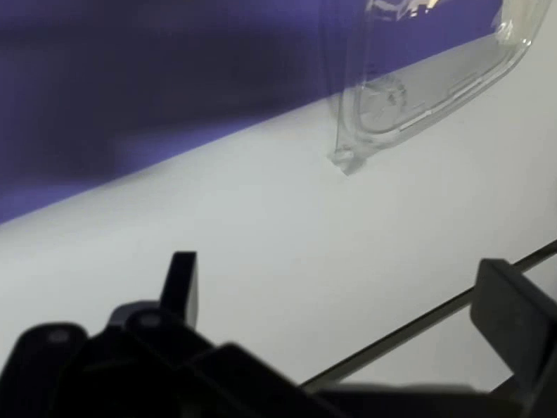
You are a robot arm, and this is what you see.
Is it the case that the spot at [169, 181] is closer to the camera than the spot at [520, 163]? True or false?
Answer: True
I'd like to know how much farther the spot at [337, 38] is than the spot at [125, 160] from where the camera is. Answer in inches. Use a full sentence.
Answer: From the camera, the spot at [337, 38] is more distant than the spot at [125, 160] by 2 in.
For my depth test, please say which of the white table at [281, 227] and the spot at [458, 184] is the farther object. Use a full sentence.
Answer: Of the white table at [281, 227] and the spot at [458, 184], the more distant from the viewpoint is the spot at [458, 184].
What's the camera depth reading for the spot at [370, 150]? Answer in inches. Use a full sentence.
Answer: The depth at the spot at [370, 150] is 12 in.
